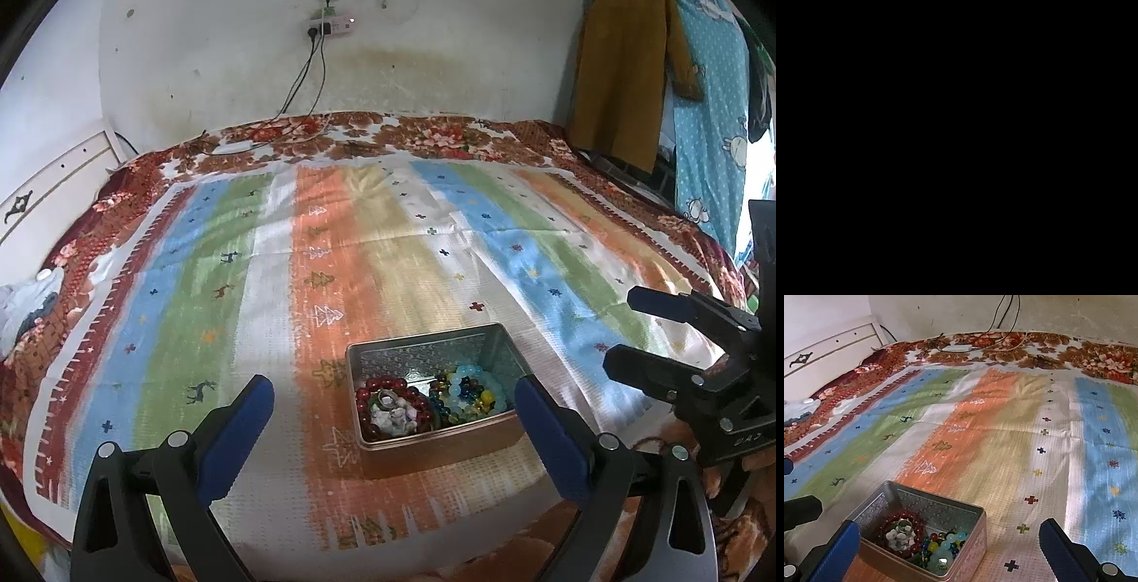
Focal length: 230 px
Depth of the floral bedspread at (1102, 360) from the viewer, in inches? Round it.
Answer:
approx. 31 inches
Depth of the point at (1032, 401) from the viewer, in inches? Round it.
Answer:
approx. 22 inches
what depth is the point at (961, 550) at
Answer in inches. Round it.
Answer:
approx. 7 inches
